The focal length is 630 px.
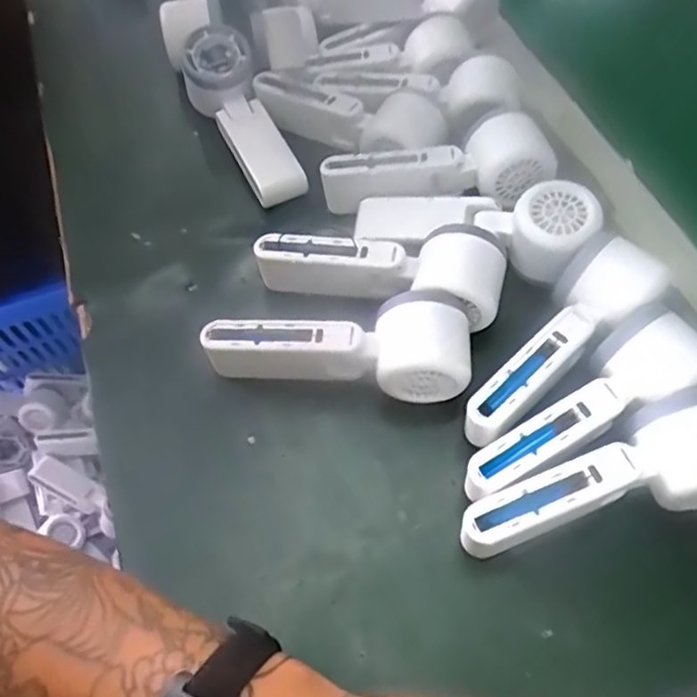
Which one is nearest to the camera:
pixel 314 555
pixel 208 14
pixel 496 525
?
pixel 496 525

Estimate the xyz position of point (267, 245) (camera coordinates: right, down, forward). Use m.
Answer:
(-0.055, -0.070, 0.428)

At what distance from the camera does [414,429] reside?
0.401 metres

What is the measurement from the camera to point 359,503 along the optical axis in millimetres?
382

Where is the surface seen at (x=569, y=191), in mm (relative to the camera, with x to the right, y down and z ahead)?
(149, -106, 425)

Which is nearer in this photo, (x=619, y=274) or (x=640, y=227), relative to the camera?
(x=619, y=274)

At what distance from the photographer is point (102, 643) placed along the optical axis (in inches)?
11.05

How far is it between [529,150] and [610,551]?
26.7 cm

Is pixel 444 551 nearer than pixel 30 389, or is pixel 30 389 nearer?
pixel 444 551

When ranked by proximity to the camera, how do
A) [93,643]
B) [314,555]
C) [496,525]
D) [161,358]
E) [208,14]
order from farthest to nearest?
[208,14] → [161,358] → [314,555] → [496,525] → [93,643]

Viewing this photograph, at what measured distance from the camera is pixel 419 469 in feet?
1.274

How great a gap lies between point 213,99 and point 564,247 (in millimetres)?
295

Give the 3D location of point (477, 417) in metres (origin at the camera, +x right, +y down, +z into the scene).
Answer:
(0.075, 0.040, 0.369)

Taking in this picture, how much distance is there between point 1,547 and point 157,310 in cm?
19.2

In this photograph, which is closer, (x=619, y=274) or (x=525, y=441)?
(x=525, y=441)

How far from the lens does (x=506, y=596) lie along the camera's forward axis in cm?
35.2

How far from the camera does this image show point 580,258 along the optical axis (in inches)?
15.83

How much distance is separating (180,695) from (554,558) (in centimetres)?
21.3

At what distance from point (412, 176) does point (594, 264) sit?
0.142 m

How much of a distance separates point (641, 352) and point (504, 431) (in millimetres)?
93

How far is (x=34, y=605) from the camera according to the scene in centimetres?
28.8

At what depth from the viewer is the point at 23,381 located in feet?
3.143

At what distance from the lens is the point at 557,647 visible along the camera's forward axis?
33.9cm
